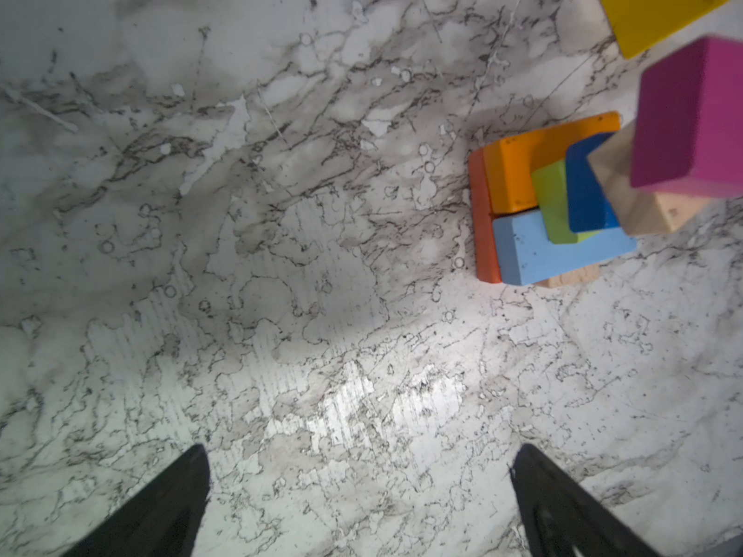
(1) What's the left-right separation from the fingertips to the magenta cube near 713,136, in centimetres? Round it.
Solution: right: 8 cm
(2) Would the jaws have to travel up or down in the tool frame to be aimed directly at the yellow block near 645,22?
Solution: up
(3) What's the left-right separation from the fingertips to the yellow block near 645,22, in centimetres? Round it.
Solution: right: 14 cm
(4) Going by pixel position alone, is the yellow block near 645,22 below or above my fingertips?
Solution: above
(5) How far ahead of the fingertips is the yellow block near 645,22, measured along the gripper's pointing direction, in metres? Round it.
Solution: 0.12 m
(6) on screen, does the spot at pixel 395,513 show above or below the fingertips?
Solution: below
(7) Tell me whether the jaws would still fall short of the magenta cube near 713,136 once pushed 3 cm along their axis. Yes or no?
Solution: no
